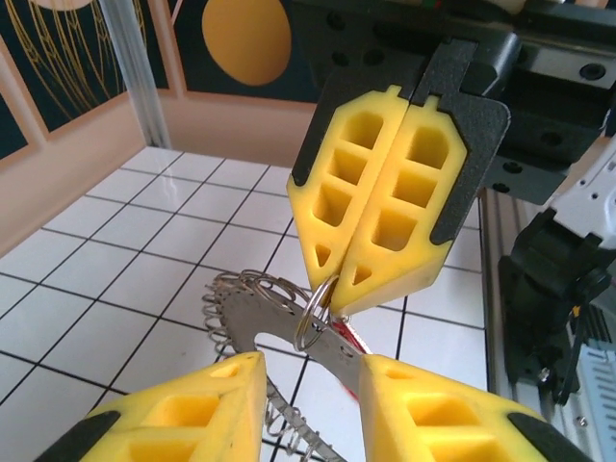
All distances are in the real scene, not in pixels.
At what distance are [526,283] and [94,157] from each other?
30.58 inches

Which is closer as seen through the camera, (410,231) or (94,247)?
(410,231)

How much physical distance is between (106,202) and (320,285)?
2.251 ft

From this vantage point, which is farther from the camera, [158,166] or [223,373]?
[158,166]

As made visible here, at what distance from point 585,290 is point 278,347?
0.33 m

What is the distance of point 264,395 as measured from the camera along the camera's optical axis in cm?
9.1

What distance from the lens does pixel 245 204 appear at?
67.5cm

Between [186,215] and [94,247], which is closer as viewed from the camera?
[94,247]

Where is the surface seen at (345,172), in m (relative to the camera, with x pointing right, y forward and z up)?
(0.012, 0.118, 0.019)

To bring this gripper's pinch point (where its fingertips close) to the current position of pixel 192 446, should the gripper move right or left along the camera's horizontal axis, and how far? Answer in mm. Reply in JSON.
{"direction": "left", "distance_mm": 19}

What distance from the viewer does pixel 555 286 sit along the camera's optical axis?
0.39m

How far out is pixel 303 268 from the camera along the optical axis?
55.4cm

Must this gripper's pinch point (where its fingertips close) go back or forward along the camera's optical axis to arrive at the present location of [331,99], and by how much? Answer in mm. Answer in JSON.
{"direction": "forward", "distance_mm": 20}

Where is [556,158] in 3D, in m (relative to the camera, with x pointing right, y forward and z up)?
(0.086, 0.130, 0.026)

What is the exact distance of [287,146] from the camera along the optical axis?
808 mm

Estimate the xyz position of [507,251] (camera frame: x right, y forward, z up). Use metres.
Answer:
(0.304, 0.572, -0.028)

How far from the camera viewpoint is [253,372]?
79 mm

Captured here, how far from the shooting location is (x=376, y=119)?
0.11 metres

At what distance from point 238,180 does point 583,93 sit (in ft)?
2.16

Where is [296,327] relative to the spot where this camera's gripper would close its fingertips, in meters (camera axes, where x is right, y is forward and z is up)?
(-0.004, 0.033, 0.003)

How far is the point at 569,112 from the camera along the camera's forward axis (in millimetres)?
117

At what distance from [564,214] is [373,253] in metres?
0.36

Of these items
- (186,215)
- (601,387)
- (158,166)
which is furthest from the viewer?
(158,166)

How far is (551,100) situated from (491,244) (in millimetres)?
511

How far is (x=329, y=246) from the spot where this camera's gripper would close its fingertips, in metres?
0.04

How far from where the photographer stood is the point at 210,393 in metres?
0.07

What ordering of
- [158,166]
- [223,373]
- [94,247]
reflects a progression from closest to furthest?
[223,373]
[94,247]
[158,166]
